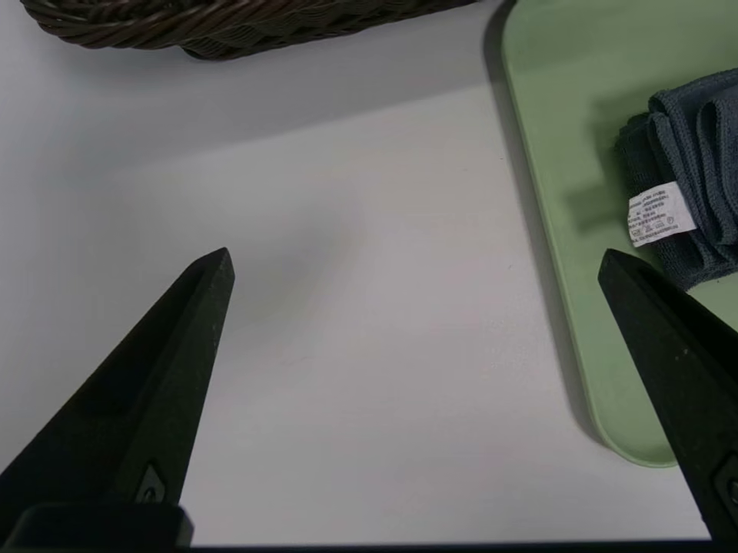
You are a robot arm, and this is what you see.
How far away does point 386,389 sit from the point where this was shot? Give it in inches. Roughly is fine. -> Approximately 11 inches.
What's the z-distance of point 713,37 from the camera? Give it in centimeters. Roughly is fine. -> About 27 centimeters from the camera.
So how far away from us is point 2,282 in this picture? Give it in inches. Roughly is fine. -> I'd estimate 11 inches.
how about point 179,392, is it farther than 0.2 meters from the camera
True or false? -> false
